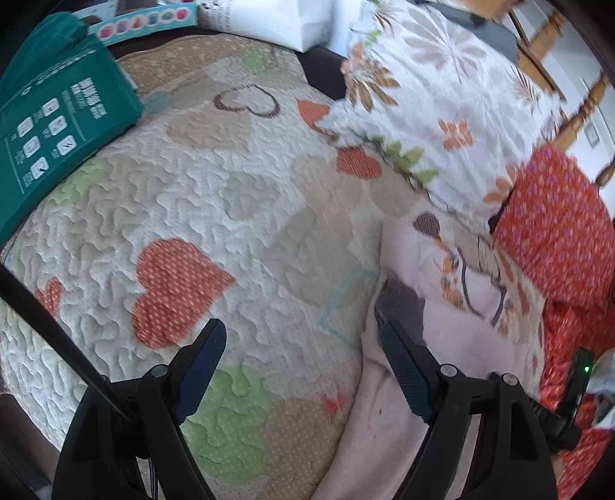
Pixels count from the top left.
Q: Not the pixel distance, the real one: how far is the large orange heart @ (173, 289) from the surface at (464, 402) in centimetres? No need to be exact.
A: 20 centimetres
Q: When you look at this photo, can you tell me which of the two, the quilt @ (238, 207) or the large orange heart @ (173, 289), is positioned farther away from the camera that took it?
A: the quilt
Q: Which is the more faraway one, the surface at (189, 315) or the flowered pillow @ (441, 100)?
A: the flowered pillow @ (441, 100)
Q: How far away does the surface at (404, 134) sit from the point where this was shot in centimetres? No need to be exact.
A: 35 centimetres
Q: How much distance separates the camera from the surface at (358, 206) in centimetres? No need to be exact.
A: 31 centimetres
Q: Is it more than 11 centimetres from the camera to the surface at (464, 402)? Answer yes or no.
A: no
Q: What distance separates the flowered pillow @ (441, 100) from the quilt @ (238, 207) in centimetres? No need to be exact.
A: 39 centimetres
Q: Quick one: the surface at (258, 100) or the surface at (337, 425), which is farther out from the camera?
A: the surface at (258, 100)
